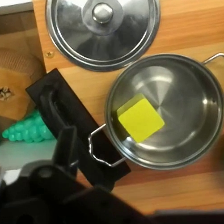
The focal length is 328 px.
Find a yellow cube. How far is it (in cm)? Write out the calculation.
Pixel: (141, 118)
Endpoints: (126, 102), (151, 134)
Size in the image = √((151 - 126)² + (134 - 102)²) = 41 px
True size ≈ 3.7 cm
Distance from the camera = focal length × true size / size in the image = 328 × 3.7 / 41 = 29.6 cm
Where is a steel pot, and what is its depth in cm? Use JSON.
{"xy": [182, 112], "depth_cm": 31.7}
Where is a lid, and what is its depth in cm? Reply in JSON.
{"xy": [109, 26], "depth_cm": 30.0}
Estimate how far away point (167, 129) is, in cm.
32.0
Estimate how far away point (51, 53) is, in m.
0.301
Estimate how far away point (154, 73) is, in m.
0.309
